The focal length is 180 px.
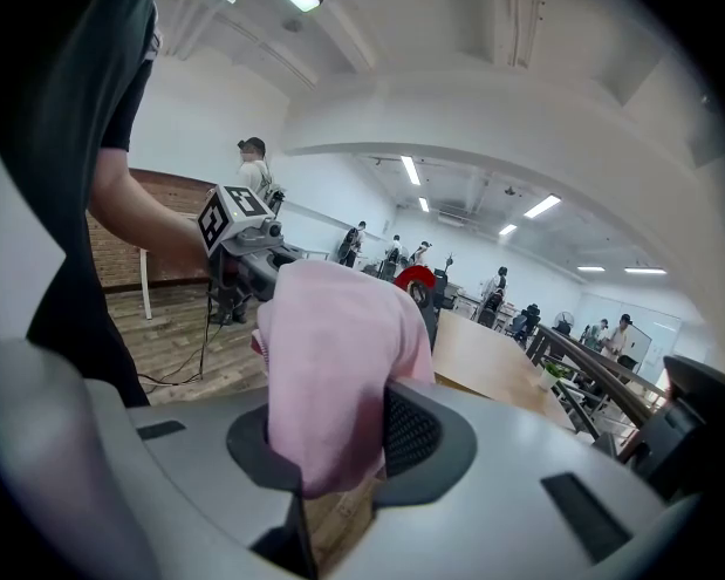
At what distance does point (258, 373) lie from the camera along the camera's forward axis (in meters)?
1.23

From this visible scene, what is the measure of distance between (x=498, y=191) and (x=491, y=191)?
0.18m

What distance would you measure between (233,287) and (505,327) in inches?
174.07

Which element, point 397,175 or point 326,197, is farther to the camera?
point 397,175

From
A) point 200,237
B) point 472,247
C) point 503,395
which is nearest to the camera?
point 200,237

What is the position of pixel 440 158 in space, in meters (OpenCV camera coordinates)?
(0.778, -1.282, 1.420)

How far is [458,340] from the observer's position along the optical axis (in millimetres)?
1073

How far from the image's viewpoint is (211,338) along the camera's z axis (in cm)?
133.3

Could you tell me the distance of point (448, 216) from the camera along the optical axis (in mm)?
5130

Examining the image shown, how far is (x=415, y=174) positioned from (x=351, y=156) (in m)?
1.48

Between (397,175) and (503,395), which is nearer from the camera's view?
(503,395)

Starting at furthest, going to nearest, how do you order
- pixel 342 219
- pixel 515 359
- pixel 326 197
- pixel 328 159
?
1. pixel 342 219
2. pixel 326 197
3. pixel 328 159
4. pixel 515 359

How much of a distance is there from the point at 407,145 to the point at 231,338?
251.5cm

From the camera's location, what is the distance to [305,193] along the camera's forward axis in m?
2.91

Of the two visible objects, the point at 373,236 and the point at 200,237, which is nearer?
the point at 200,237

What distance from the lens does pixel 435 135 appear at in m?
1.24

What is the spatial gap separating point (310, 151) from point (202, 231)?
101.09 inches

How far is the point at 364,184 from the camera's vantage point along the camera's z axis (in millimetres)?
4259

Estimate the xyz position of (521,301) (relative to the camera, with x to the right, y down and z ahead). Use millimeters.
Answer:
(5093, 392, 4580)

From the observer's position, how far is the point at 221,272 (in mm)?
181

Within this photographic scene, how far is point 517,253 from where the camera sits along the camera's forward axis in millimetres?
4455

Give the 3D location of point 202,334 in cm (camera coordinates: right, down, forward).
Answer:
(-153.8, 43.7, 131.9)

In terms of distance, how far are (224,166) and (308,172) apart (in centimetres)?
149.3
